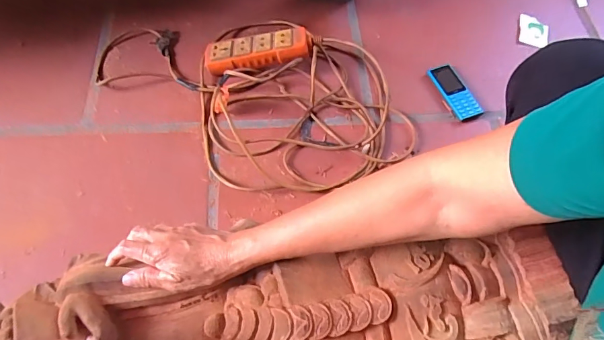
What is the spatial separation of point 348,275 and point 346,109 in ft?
1.28

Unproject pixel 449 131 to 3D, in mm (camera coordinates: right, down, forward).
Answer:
(279, -73, 768)

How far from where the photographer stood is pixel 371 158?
70.2 centimetres

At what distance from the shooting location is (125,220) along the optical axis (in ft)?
2.14

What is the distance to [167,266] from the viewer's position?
42.8cm

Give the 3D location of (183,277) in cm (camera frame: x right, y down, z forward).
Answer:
(-12.4, 11.2, 42.4)

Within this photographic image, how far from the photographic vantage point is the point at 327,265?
1.449ft

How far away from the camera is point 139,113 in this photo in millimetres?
748

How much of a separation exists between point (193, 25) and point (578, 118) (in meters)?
0.76

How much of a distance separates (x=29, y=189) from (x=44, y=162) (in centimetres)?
5.1

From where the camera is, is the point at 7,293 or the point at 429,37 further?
the point at 429,37

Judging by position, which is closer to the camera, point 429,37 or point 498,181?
point 498,181

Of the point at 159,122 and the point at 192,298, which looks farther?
the point at 159,122

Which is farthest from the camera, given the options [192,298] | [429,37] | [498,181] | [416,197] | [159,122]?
[429,37]

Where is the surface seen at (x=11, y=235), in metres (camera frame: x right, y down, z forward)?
(-0.451, 0.102, 0.633)

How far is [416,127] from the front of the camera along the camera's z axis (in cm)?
77.2

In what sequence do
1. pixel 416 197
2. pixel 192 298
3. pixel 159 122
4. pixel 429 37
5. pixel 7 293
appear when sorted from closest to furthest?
pixel 416 197
pixel 192 298
pixel 7 293
pixel 159 122
pixel 429 37

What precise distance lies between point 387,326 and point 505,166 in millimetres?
215

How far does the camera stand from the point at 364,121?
0.75 m

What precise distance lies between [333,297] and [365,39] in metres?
0.60

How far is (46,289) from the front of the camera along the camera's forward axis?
50.7 cm

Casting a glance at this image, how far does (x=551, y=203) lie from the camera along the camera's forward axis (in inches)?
10.03

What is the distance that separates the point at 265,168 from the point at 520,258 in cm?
42.0
